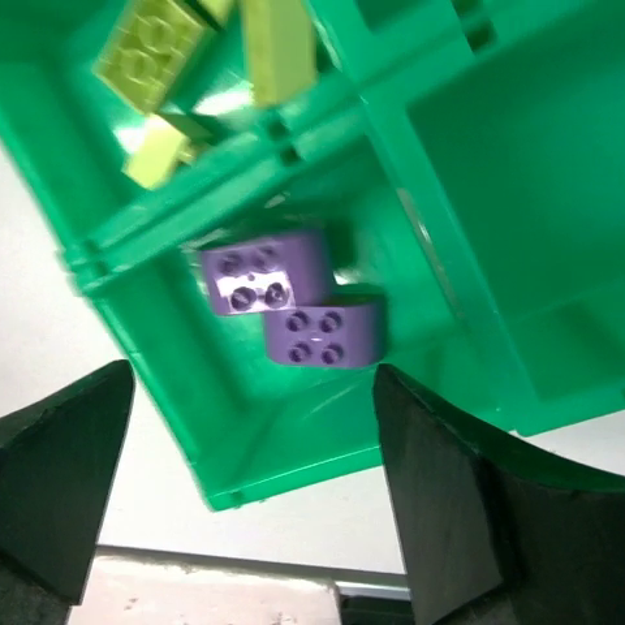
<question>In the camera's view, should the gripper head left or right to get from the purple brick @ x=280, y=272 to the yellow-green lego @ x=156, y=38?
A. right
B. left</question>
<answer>B</answer>
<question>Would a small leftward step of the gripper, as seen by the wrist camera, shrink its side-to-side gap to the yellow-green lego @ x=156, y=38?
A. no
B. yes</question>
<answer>B</answer>
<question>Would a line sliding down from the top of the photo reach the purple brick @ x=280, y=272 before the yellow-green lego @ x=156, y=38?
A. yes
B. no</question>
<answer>B</answer>
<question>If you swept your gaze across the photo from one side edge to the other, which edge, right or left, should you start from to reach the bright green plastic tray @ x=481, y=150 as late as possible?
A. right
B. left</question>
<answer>B</answer>
